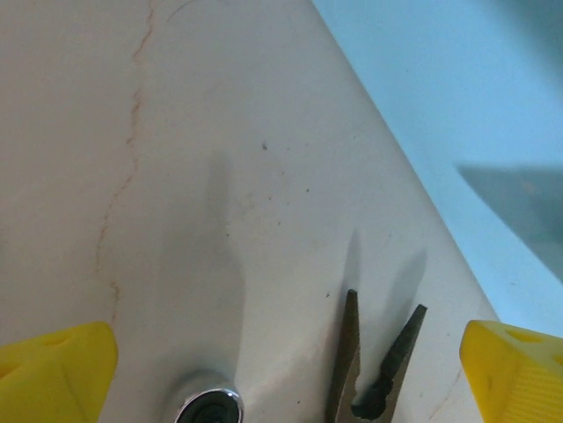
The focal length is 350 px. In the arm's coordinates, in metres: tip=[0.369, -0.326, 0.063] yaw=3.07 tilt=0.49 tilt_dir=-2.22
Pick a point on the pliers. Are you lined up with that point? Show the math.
Pliers: pixel (378, 401)
Where the gripper would land: (257, 298)
Error right in the image ≈ 0.051 m
Error up in the image ≈ -0.048 m
Image right, in the arm's axes = (cos(yaw), sin(yaw)) = (cos(3.07), sin(3.07)) = (-0.997, 0.072)
Image up, in the arm's axes = (-sin(yaw), cos(yaw)) = (-0.072, -0.997)
Move = error right · image right + error up · image up = 0.051 · (-0.997, 0.072) + (-0.048) · (-0.072, -0.997) = (-0.047, 0.052) m
Goal = tip + move = (0.369, -0.326) + (-0.047, 0.052) = (0.322, -0.274) m
Length of the move = √((-0.047)² + 0.052²) = 0.070 m
Lined up (within 0.02 m)? 0.070 ≥ 0.02, so no
